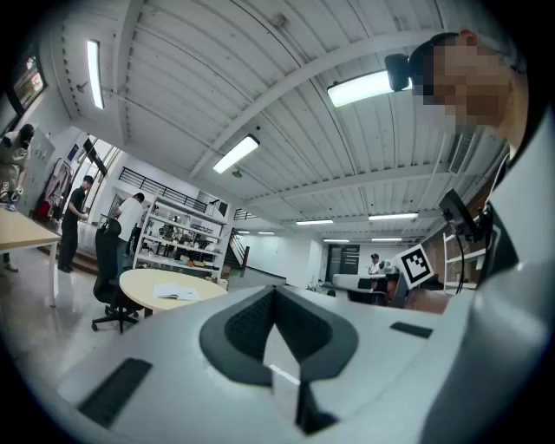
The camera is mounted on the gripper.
[request] Looking at this photo, what's the depth of the spot at [284, 199]?
1: 2.0 m 2: 3.2 m 3: 0.7 m 4: 1.2 m
[reply] 2
[request] Need depth of the spot at [322, 210] from the camera.
1: 2.3 m 2: 1.3 m 3: 3.9 m 4: 0.8 m
[reply] 3
[request] Need depth of the spot at [321, 194] from the camera.
1: 1.4 m 2: 0.6 m 3: 3.1 m
[reply] 3
[request] The spot at [177, 176] and the spot at [381, 226]: which of them is farther from the lens?
1: the spot at [177, 176] 2: the spot at [381, 226]
[reply] 2
[request] between the spot at [224, 278] and the spot at [381, 192] which is further from camera
1: the spot at [224, 278] 2: the spot at [381, 192]
[reply] 1
